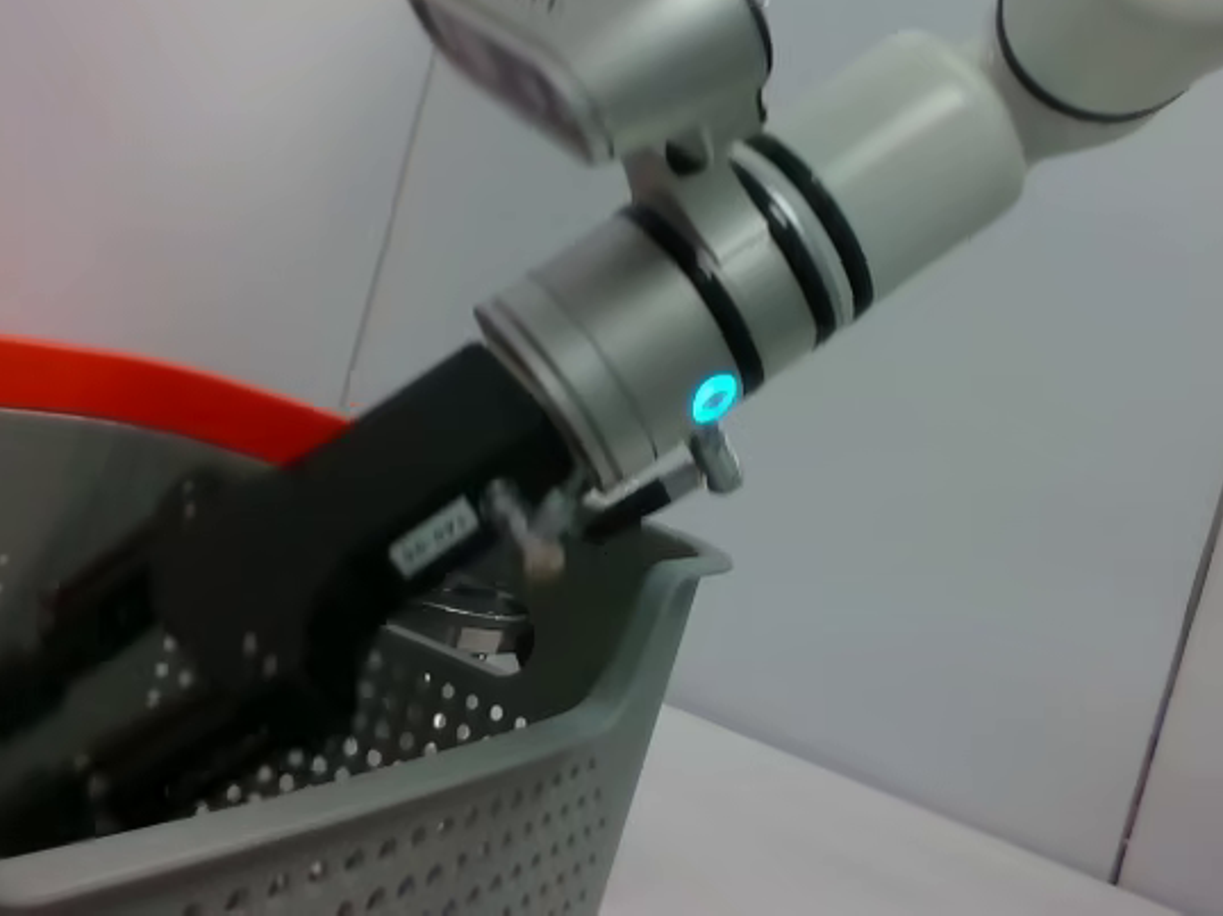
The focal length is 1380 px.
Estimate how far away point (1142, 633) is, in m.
0.900
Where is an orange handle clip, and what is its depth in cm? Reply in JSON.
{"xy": [135, 392], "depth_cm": 49.8}
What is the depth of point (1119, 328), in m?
0.925
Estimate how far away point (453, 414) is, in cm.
32.0
